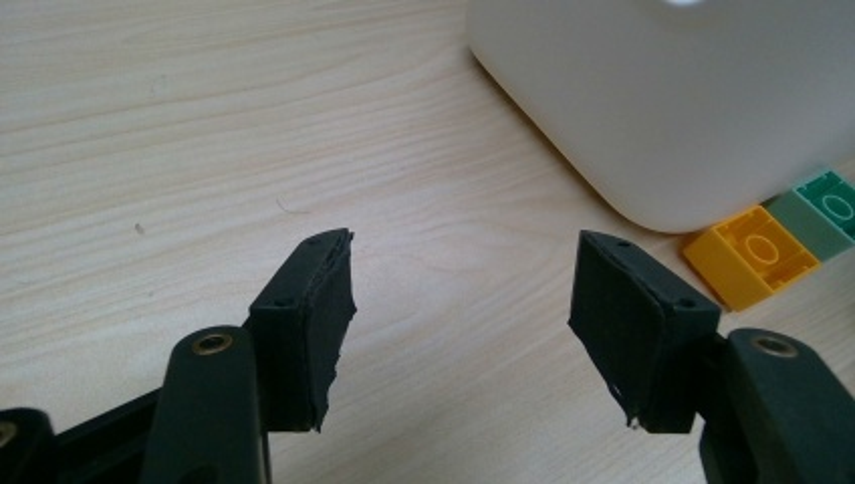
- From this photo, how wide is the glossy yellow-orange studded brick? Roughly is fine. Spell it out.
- Four centimetres.
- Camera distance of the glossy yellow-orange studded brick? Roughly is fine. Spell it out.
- Seventeen centimetres.
